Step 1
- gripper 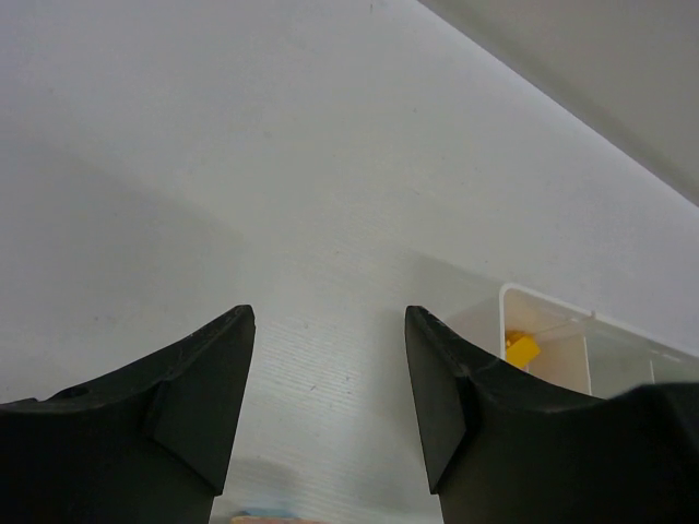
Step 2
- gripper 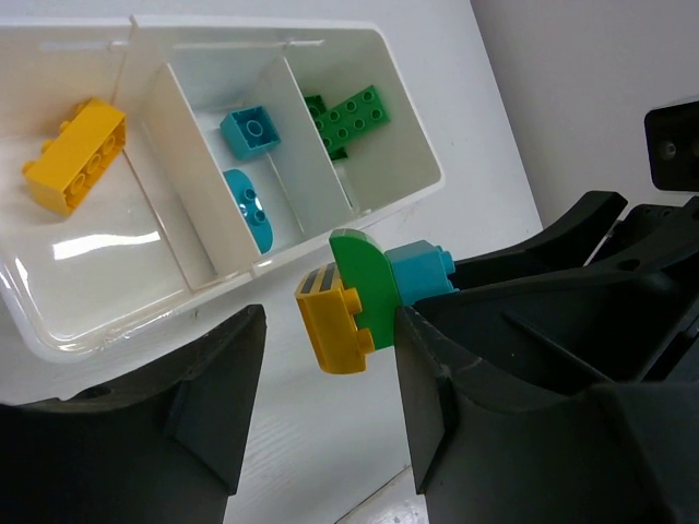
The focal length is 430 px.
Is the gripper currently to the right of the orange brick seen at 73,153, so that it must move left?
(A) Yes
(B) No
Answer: (A)
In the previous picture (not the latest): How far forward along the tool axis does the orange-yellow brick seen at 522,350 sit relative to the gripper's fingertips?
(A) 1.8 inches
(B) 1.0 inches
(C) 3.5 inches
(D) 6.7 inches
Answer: (C)
